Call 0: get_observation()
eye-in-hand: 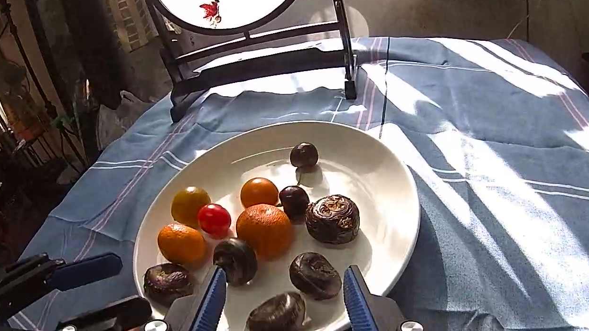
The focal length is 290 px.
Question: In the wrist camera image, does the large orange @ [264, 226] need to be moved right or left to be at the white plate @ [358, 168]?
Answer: Right

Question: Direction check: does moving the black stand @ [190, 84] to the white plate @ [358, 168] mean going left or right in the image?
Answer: Right

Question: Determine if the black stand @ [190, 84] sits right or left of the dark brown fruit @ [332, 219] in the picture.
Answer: Left

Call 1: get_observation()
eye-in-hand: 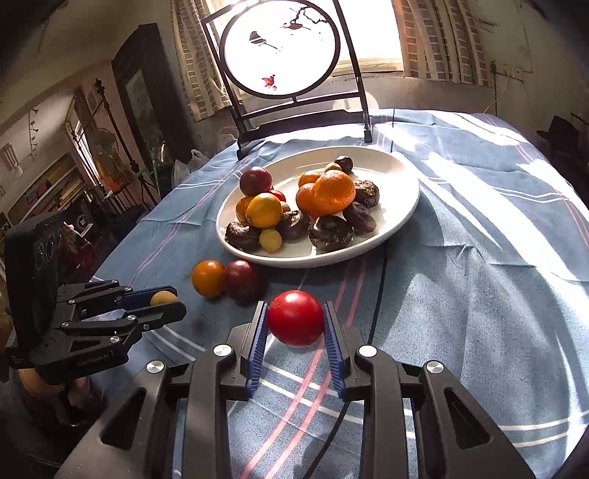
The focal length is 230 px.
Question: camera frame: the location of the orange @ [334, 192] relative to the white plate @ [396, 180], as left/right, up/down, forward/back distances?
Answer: 0.094 metres left, 0.037 metres down, 0.059 metres back

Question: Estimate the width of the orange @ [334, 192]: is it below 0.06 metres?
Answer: Yes

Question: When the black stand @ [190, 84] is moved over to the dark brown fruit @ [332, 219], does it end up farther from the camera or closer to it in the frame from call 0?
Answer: Closer

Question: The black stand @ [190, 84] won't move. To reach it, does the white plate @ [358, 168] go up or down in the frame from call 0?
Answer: Up

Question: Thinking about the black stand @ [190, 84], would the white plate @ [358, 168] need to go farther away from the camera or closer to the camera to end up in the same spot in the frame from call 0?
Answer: Farther

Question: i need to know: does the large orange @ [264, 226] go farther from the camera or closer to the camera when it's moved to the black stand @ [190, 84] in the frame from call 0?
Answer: Farther

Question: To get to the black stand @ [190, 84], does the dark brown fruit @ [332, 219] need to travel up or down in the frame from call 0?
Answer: Up

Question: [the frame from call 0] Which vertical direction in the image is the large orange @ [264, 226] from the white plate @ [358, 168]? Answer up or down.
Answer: Down

